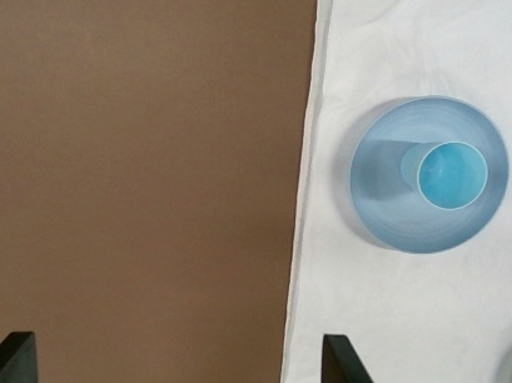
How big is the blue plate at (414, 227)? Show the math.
Actual size ≈ 19.5 cm
Edge pixels: (351, 174), (507, 174)
Size in the image = 507 - 351 = 156 px
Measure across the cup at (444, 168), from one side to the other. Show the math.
Actual size ≈ 7.8 cm
Edge pixels: (444, 142), (444, 208)
Size in the image = 208 - 142 = 66 px
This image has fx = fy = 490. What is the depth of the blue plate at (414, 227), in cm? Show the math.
Distance from the camera = focal length × actual size / size in the image = 490 × 19.5 / 156 = 61.2 cm
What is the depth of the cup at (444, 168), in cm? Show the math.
Distance from the camera = focal length × actual size / size in the image = 490 × 7.8 / 66 = 57.9 cm
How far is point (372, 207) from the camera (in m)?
0.618
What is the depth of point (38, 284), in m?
0.653
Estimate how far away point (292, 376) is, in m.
0.665
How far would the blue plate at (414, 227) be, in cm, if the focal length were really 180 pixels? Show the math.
Distance from the camera = focal length × actual size / size in the image = 180 × 19.5 / 156 = 22.5 cm
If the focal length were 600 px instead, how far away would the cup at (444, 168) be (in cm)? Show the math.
Distance from the camera = focal length × actual size / size in the image = 600 × 7.8 / 66 = 70.9 cm
